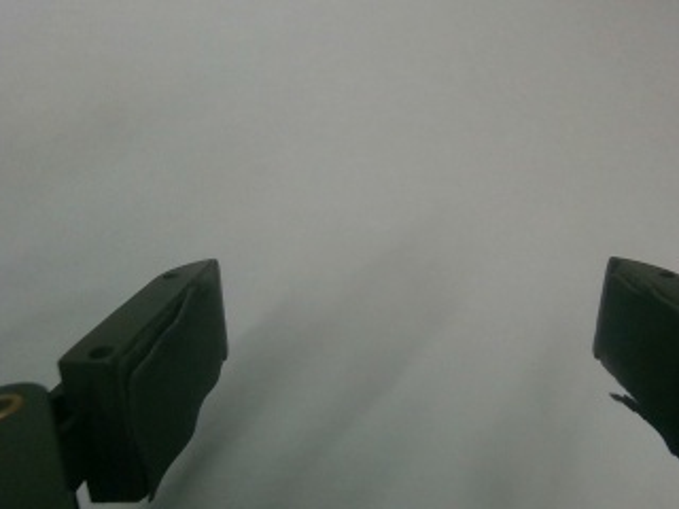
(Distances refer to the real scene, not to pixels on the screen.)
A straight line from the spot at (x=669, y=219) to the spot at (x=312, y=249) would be 6 in long.
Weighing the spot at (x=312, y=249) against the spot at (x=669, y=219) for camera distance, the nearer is the spot at (x=312, y=249).
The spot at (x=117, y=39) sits 6 in from the camera.
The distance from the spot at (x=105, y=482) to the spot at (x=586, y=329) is 6 in.
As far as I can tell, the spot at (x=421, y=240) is 6 in from the camera.
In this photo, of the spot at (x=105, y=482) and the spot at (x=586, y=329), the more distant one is the spot at (x=586, y=329).
